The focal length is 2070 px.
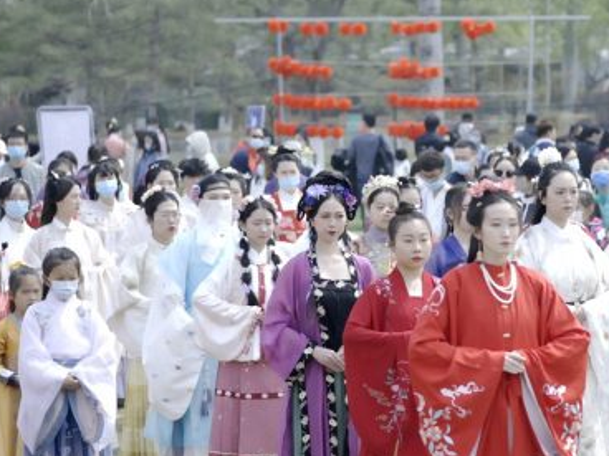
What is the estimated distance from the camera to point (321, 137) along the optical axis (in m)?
29.9

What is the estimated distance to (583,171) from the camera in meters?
20.4

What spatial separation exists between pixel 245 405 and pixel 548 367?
2.94 metres

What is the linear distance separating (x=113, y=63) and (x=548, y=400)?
38856mm

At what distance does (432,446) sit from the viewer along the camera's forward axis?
7812 millimetres

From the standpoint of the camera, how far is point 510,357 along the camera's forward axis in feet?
25.3

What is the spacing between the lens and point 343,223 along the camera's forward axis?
9.37 metres

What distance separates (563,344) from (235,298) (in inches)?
116

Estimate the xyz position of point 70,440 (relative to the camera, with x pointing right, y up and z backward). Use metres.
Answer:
(-1.11, -1.02, -10.00)

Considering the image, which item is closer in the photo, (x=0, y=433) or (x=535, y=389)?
(x=535, y=389)

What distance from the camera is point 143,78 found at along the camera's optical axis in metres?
46.1

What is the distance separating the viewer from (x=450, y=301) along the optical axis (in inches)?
313

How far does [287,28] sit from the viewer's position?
29549mm

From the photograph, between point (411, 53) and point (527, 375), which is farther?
point (411, 53)

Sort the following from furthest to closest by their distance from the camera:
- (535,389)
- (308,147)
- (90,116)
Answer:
(308,147) → (90,116) → (535,389)

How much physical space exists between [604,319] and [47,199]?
350 centimetres

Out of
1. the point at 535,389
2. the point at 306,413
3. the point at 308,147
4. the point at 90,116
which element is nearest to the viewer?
the point at 535,389

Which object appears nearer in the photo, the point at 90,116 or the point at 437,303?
the point at 437,303

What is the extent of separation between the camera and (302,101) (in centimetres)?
2976

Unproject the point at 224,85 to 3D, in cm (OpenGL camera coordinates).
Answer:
(-184, 331, -4855)

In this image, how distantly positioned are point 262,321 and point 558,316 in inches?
87.6

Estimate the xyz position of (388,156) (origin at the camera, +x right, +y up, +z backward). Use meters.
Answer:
(0.99, 0.85, -24.65)

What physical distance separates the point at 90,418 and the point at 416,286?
204 cm
